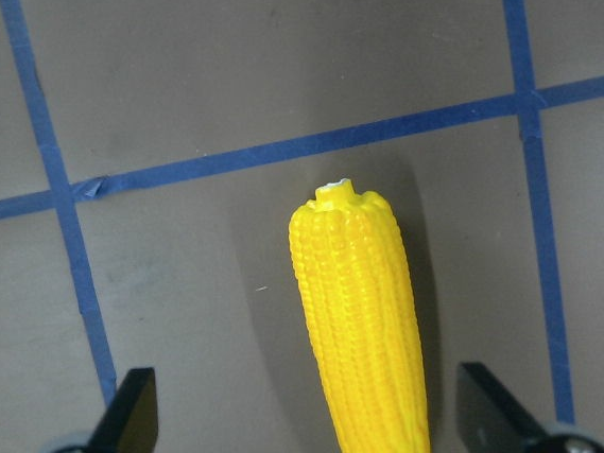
In the wrist camera view, aligning the jaws with the corn near (350, 266) takes a move of 23 millimetres right and 25 millimetres up.
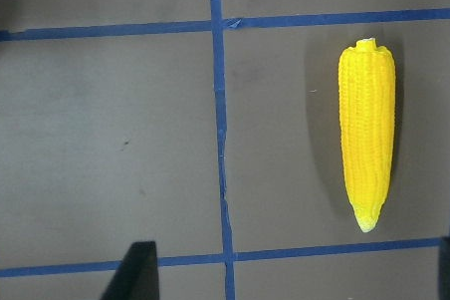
In the wrist camera view, aligning the jaws with the corn near (365, 64) takes a move of 77 millimetres right and 49 millimetres up.
